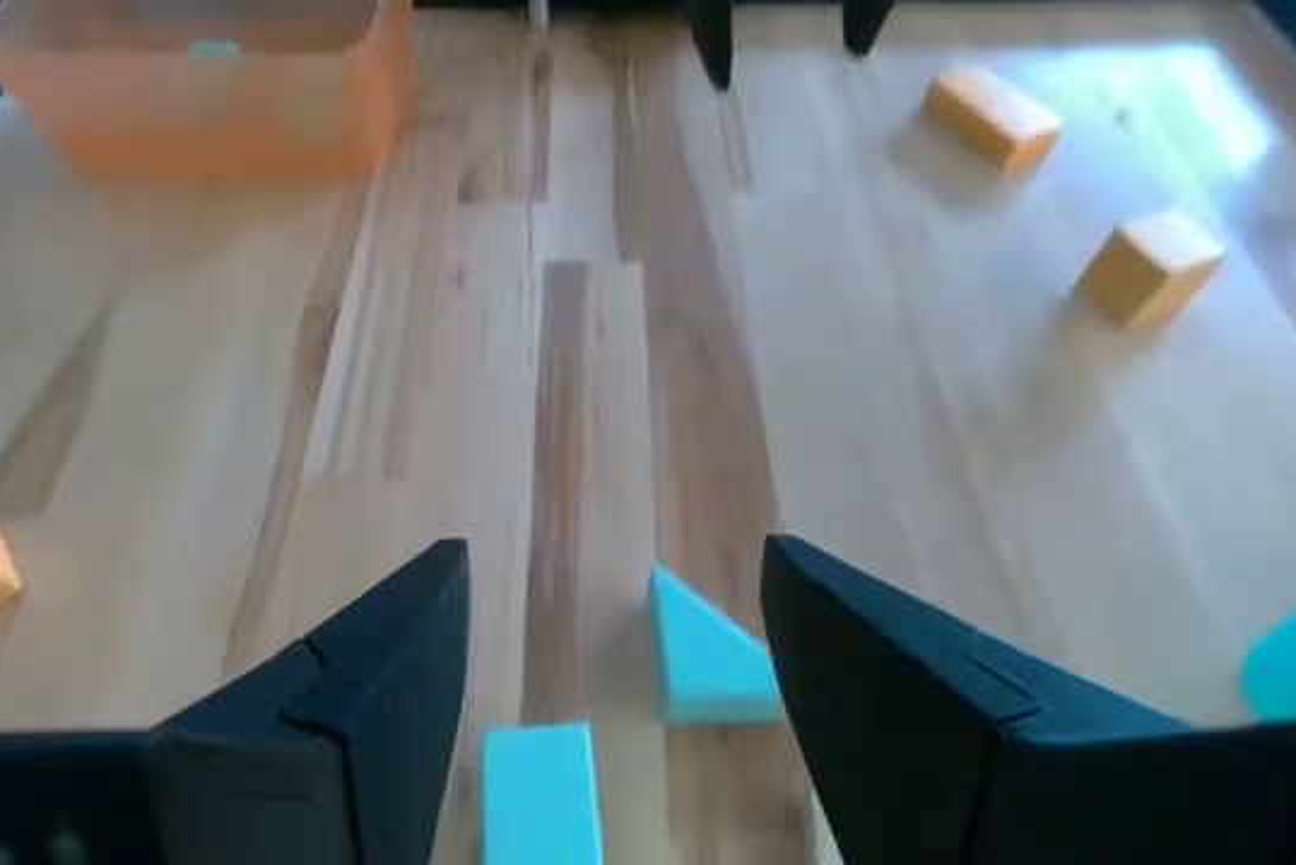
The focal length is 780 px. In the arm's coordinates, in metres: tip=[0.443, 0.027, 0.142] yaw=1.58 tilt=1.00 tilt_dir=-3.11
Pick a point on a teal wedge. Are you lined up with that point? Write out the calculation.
Teal wedge: pixel (709, 651)
Where the gripper would land, going straight down: (606, 801)
Gap right in the image ≈ 0.030 m
Gap up in the image ≈ 0.034 m
Image right, in the arm's axes = (cos(yaw), sin(yaw)) = (cos(1.58), sin(1.58)) = (-0.009, 1.000)
Image up, in the arm's axes = (-sin(yaw), cos(yaw)) = (-1.000, -0.009)
Move = gap right × image right + gap up × image up = 0.030 × (-0.009, 1.000) + 0.034 × (-1.000, -0.009) = (-0.034, 0.030) m
Target = tip + move = (0.443, 0.027) + (-0.034, 0.030) = (0.409, 0.057) m
Distance to move = √((-0.034)² + 0.030²) = 0.045 m
Lined up (within 0.02 m)? 0.045 ≥ 0.02, so no
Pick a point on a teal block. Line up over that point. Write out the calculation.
Teal block: pixel (540, 791)
Where the gripper would land, going straight down: (606, 801)
Gap right in the image ≈ -0.017 m
Gap up in the image ≈ -0.004 m
Image right, in the arm's axes = (cos(yaw), sin(yaw)) = (cos(1.58), sin(1.58)) = (-0.009, 1.000)
Image up, in the arm's axes = (-sin(yaw), cos(yaw)) = (-1.000, -0.009)
Move = gap right × image right + gap up × image up = -0.017 × (-0.009, 1.000) + (-0.004) × (-1.000, -0.009) = (0.004, -0.017) m
Target = tip + move = (0.443, 0.027) + (0.004, -0.017) = (0.447, 0.010) m
Distance to move = √(0.004² + (-0.017)²) = 0.017 m
Lined up before moving (within 0.02 m)? 0.017 < 0.02, so yes
